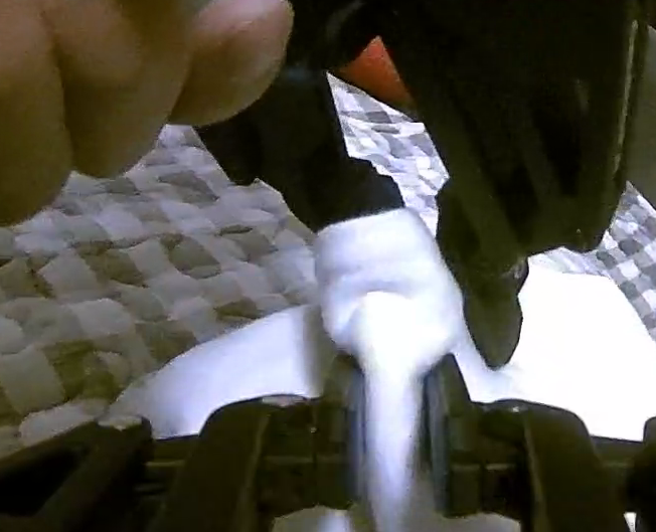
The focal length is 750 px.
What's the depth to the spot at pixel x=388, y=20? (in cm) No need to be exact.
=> 11
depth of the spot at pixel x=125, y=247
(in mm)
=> 244
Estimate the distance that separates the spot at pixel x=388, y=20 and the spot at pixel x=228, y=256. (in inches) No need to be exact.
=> 6
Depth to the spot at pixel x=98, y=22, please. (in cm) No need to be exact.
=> 8
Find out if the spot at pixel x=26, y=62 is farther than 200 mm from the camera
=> Nope.
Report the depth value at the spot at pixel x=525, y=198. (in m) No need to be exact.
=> 0.14
